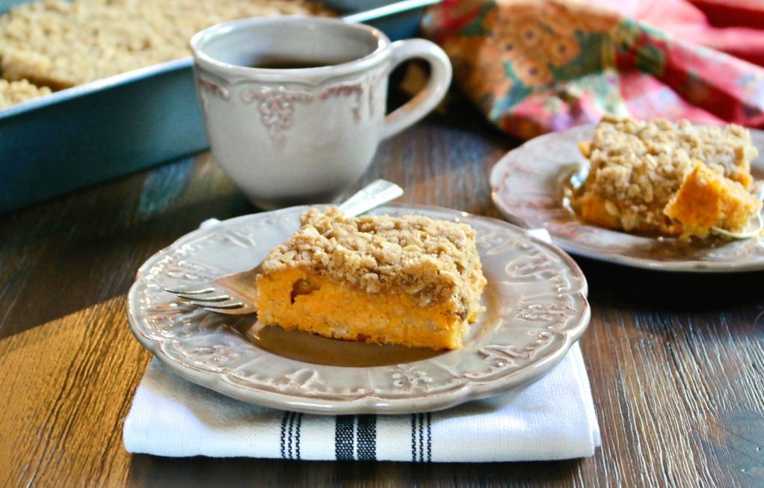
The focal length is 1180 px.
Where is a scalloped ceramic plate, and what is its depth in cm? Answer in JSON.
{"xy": [356, 370], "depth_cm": 47.4}
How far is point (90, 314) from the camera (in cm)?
56.2
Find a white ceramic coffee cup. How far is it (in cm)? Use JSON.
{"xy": [303, 103], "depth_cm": 60.7}
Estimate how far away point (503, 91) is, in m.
0.790
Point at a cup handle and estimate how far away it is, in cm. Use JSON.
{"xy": [426, 92], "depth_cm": 69.3}
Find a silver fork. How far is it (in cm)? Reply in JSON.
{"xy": [242, 282], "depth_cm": 53.5}
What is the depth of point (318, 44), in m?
0.667
